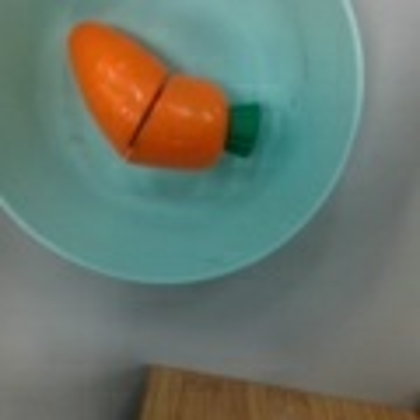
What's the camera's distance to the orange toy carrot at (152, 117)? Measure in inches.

Somewhere near 7.3 inches.

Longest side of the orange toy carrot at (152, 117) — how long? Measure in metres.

About 0.060 metres, I think.

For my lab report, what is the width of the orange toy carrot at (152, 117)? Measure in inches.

Somewhere near 1.3 inches.

